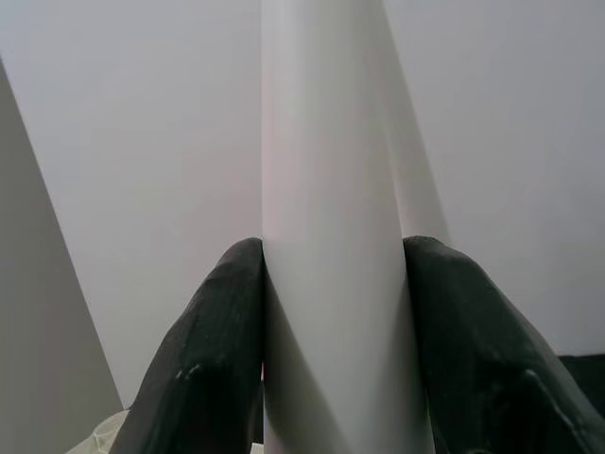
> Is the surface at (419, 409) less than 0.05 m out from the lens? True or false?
False
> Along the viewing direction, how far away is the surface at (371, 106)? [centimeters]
8.8 cm
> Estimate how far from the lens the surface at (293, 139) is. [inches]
3.3 in
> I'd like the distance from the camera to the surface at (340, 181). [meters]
0.079 m
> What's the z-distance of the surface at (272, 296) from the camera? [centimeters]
7.8 cm
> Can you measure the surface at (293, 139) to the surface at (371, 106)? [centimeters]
2.0 cm
